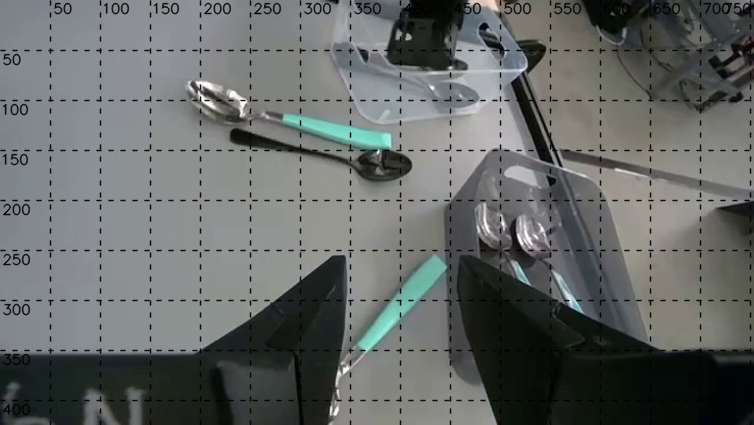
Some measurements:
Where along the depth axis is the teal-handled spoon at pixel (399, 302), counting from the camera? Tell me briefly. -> Roughly 311mm from the viewpoint.
